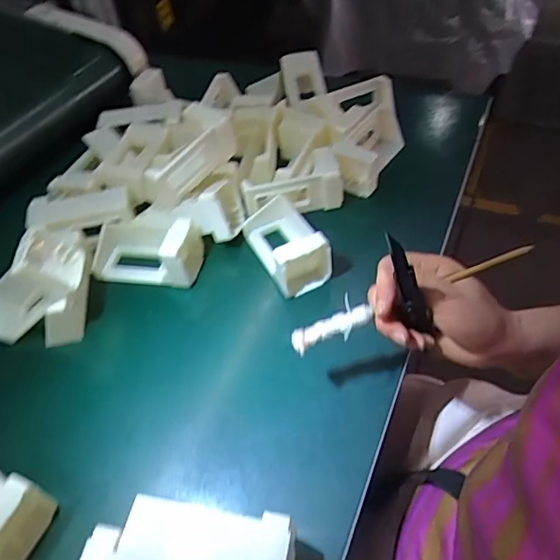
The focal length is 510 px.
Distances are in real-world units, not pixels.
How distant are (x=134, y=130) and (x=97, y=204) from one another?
137mm

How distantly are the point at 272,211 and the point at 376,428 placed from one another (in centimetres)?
26.3

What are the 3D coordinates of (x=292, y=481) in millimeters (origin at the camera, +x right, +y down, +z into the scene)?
(10, 158, 402)

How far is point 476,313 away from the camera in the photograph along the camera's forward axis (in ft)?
1.232

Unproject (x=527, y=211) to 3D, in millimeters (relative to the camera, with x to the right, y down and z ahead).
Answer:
(822, -228, 1704)

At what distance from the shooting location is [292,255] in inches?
18.59

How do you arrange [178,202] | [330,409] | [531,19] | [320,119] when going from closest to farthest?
[330,409]
[178,202]
[320,119]
[531,19]

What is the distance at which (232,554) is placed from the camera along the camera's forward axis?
322mm

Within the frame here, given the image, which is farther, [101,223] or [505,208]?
[505,208]

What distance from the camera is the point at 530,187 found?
1735 millimetres

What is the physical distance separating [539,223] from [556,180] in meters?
0.171

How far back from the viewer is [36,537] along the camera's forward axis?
381 mm

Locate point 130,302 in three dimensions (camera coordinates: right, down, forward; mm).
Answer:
(-155, 23, 532)

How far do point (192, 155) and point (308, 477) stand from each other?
1.070 feet

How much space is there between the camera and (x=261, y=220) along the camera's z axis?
569 millimetres

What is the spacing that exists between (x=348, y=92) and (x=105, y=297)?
15.67 inches

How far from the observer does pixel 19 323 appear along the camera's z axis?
49.1 centimetres

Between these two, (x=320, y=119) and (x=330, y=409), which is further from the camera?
(x=320, y=119)

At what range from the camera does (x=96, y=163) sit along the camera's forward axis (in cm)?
60.6

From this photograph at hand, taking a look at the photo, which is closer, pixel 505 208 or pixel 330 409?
pixel 330 409

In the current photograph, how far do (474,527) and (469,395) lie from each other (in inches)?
8.92

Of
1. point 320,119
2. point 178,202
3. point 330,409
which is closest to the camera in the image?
point 330,409

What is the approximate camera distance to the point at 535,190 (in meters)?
1.733
